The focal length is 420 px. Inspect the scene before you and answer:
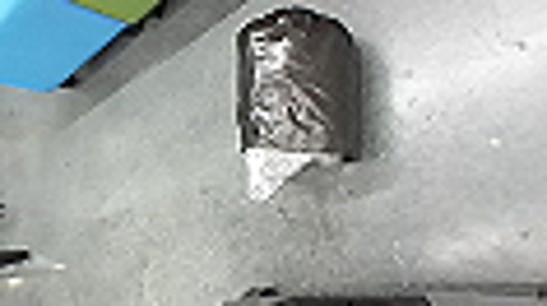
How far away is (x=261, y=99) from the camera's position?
83.2 centimetres

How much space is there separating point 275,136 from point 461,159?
0.356 meters

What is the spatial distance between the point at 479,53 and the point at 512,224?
12.82 inches

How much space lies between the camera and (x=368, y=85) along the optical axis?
94.8 cm

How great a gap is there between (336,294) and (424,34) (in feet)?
1.925

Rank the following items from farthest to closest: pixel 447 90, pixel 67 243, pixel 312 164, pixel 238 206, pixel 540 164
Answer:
pixel 67 243 → pixel 238 206 → pixel 312 164 → pixel 447 90 → pixel 540 164

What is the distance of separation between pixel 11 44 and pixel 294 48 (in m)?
1.041

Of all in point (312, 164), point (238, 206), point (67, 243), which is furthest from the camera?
point (67, 243)

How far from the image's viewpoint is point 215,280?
1.151 metres

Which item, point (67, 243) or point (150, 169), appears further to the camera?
point (67, 243)

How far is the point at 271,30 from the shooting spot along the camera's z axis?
2.749ft

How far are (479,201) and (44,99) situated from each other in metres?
1.873

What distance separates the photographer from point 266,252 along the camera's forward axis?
3.474 ft

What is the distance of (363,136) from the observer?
940 mm

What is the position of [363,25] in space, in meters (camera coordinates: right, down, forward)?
(0.204, -0.291, 0.971)

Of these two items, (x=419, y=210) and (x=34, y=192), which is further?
(x=34, y=192)

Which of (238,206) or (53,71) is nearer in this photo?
(238,206)

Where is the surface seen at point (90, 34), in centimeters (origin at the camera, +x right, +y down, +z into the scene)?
(-60.9, -39.4, 136.5)

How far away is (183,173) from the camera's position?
1279mm

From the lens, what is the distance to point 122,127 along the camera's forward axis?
4.916 ft

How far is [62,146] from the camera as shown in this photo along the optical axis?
69.37 inches

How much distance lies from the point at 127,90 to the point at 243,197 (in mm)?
688

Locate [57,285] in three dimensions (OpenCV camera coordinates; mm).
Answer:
(-882, 542, 1660)
